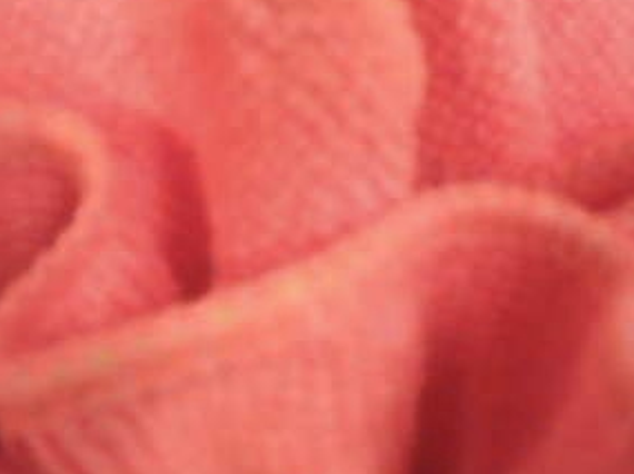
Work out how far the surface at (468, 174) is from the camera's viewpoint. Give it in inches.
3.6
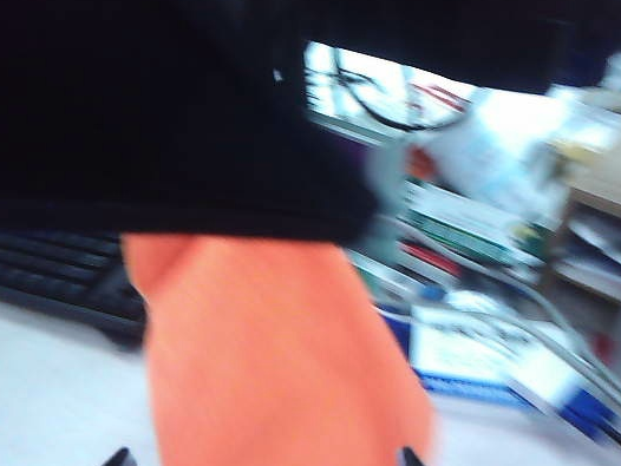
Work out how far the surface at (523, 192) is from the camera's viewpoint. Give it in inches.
21.4
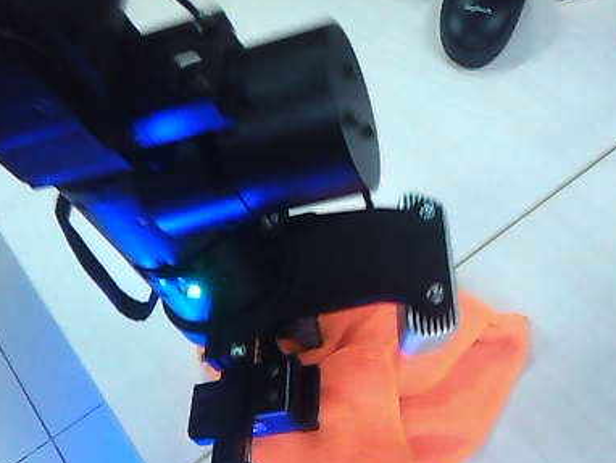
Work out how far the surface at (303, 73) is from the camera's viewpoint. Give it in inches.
9.9
